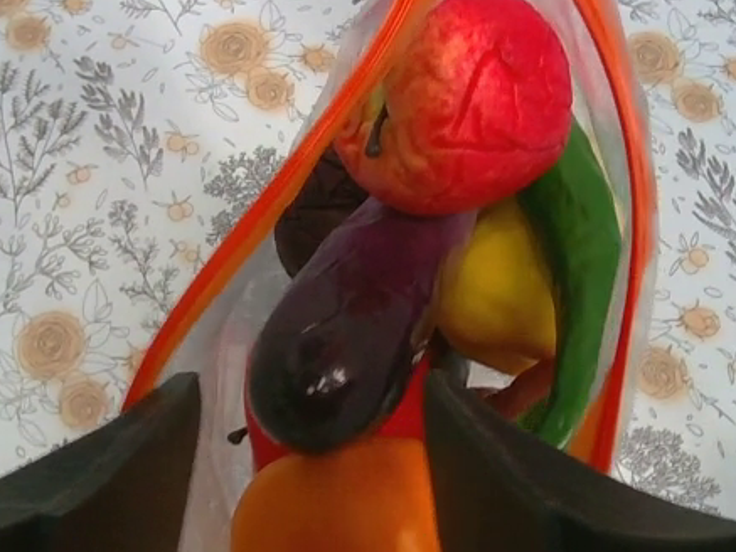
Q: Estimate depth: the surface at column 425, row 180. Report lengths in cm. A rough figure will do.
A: 14cm
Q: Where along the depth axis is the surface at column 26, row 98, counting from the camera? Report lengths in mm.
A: 413mm
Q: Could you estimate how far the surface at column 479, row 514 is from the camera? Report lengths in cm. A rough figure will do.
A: 10cm
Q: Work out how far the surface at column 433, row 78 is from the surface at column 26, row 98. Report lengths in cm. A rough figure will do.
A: 37cm
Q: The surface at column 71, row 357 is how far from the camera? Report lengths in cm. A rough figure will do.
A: 35cm
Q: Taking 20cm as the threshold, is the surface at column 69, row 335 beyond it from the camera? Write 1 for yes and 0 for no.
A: 1
